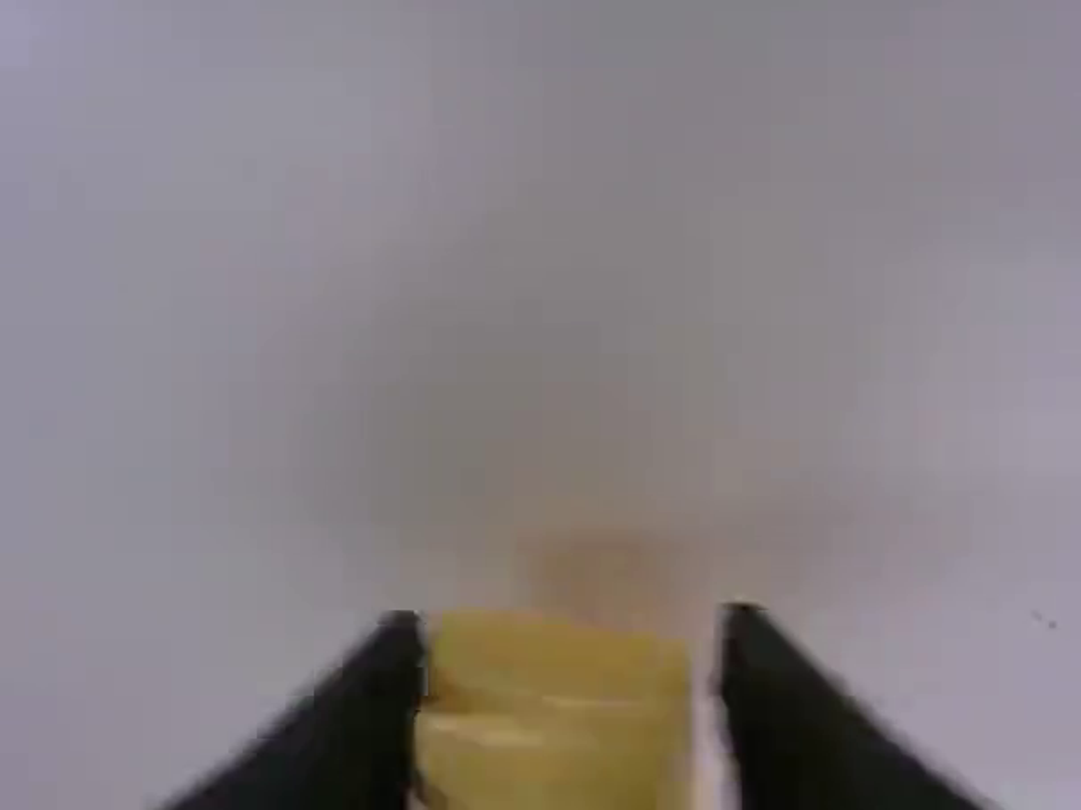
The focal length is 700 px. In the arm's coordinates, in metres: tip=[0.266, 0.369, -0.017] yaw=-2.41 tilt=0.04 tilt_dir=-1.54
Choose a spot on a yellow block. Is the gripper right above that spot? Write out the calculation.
Yellow block: pixel (557, 723)
Going straight down, the gripper lands at: (574, 563)
Gap right in the picture ≈ -0.004 m
Gap up in the picture ≈ -0.009 m
Picture right, in the arm's axes = (cos(yaw), sin(yaw)) = (cos(-2.41), sin(-2.41)) = (-0.744, -0.668)
Picture up, in the arm's axes = (-sin(yaw), cos(yaw)) = (0.668, -0.744)
Move = gap right × picture right + gap up × picture up = -0.004 × (-0.744, -0.668) + (-0.009) × (0.668, -0.744) = (-0.003, 0.009) m
New position = tip + move = (0.266, 0.369) + (-0.003, 0.009) = (0.263, 0.378) m
Distance to move = √((-0.003)² + 0.009²) = 0.009 m
Lined up (within 0.02 m)? 0.009 < 0.02, so yes
